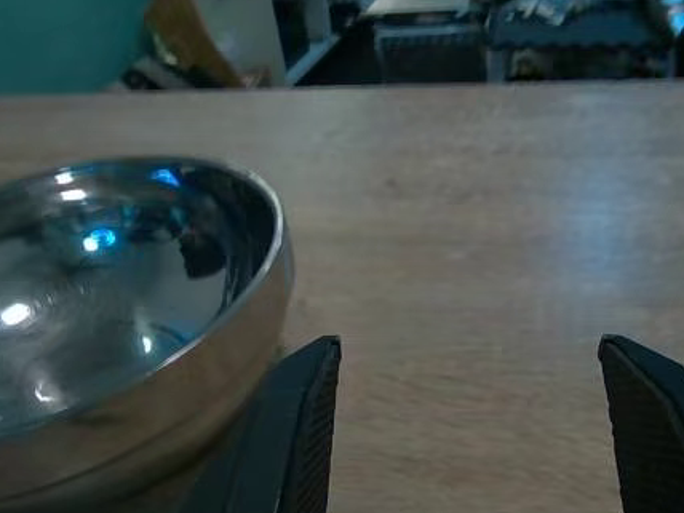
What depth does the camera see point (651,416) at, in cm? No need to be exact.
Approximately 8 centimeters
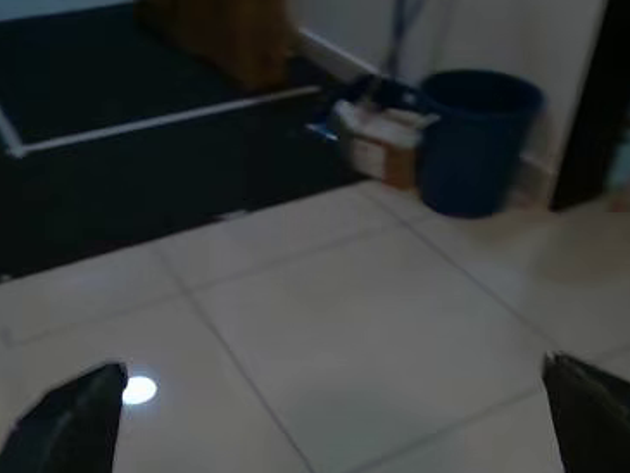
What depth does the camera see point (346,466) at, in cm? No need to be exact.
Approximately 106 centimeters
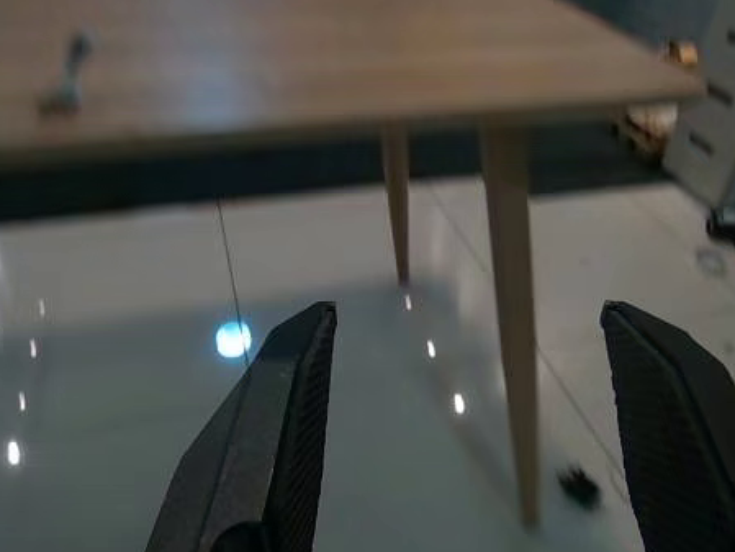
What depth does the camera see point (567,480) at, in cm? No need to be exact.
Approximately 102 centimeters
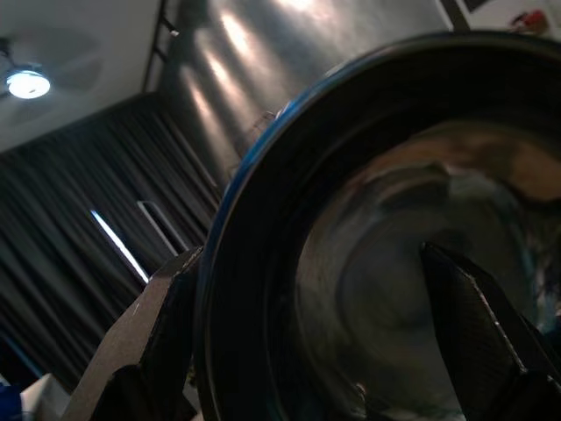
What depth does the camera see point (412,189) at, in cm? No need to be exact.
Approximately 11 centimeters
